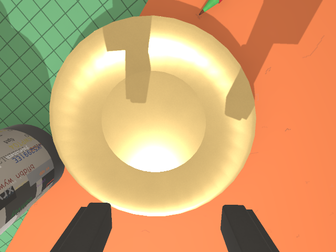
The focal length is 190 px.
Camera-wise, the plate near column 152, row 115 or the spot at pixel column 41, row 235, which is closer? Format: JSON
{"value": "plate near column 152, row 115"}
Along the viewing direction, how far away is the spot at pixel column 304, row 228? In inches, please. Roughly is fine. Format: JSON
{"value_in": 7}
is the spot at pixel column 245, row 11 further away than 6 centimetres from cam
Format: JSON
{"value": true}
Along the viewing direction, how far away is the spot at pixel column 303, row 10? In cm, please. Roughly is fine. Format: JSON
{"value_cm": 13}
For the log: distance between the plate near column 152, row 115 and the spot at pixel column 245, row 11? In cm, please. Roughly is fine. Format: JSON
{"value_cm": 10}
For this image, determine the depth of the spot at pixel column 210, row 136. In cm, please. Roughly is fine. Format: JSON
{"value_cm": 15}
